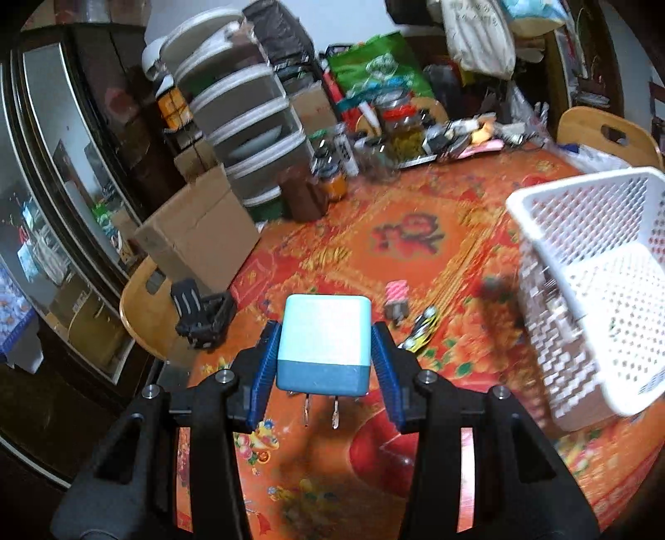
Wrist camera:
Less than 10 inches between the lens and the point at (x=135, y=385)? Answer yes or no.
no
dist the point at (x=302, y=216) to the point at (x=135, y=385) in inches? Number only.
29.0
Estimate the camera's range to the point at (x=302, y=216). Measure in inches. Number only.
22.3
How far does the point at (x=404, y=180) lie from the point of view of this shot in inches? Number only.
21.6
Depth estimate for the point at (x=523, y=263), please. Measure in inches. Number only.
7.1
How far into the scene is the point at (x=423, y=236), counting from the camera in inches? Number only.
15.1
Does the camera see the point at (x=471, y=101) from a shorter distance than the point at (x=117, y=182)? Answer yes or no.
no
